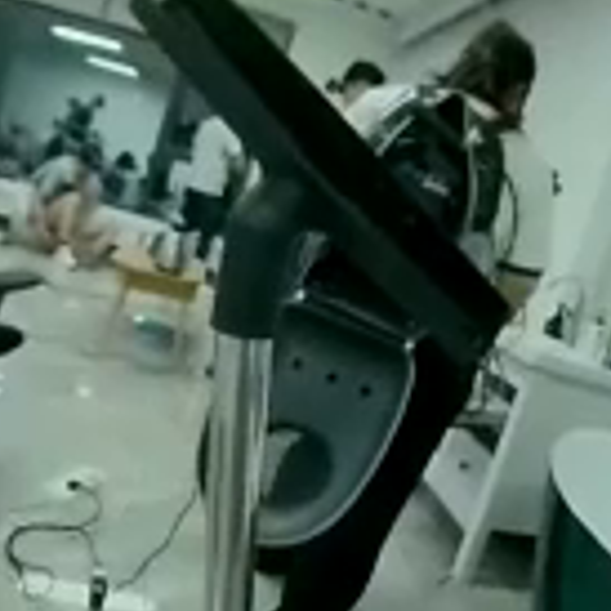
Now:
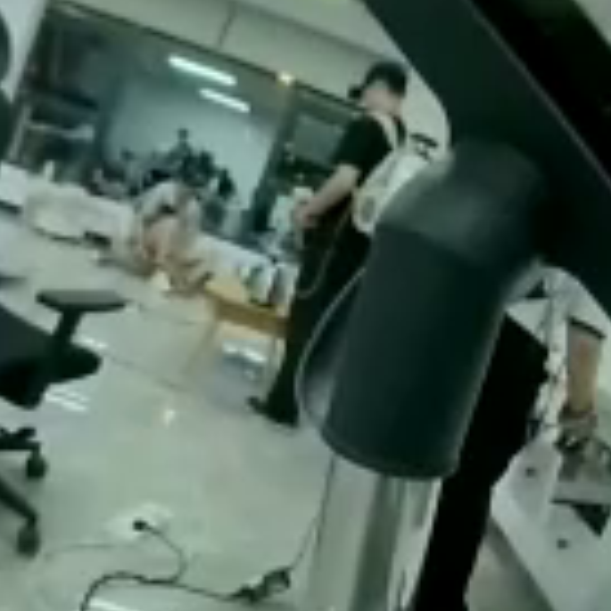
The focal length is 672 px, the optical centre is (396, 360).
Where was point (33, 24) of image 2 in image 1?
out of view
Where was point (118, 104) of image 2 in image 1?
[4, 79]
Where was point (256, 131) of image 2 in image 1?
[147, 95]
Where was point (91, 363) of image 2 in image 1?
[15, 339]
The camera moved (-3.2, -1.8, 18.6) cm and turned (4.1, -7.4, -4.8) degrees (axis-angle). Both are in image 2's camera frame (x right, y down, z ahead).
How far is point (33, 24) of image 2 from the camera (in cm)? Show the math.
Same point in image 1: out of view, so can't triangulate
Depth: about 436.9 cm
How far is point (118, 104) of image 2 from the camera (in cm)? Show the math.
Same point in image 1: (4, 79)
Lens distortion: too large to triangulate
Depth: about 463.5 cm
